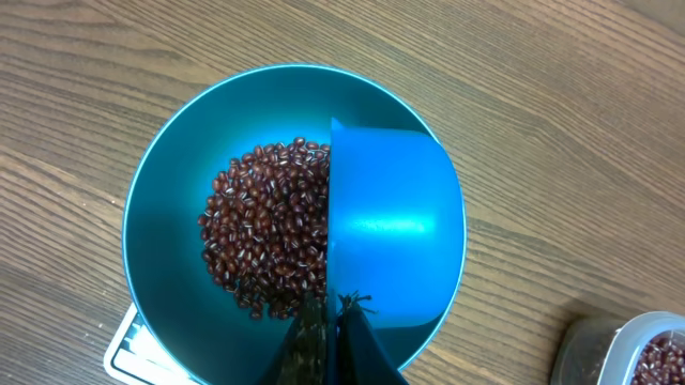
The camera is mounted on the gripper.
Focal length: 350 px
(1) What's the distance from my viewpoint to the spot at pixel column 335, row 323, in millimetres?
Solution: 77 millimetres
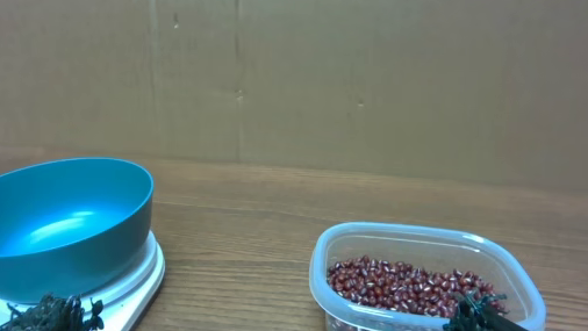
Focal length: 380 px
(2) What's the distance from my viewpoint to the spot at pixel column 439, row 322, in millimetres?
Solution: 241 millimetres
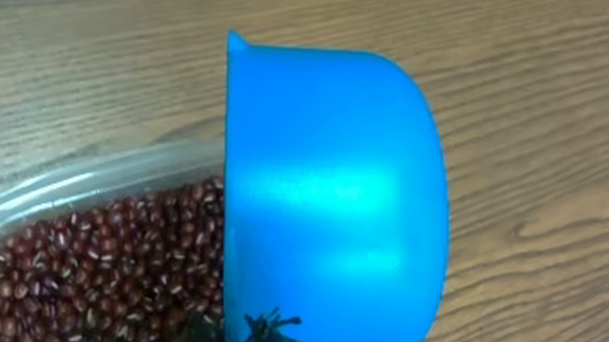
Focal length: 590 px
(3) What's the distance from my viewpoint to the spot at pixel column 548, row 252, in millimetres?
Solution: 401 millimetres
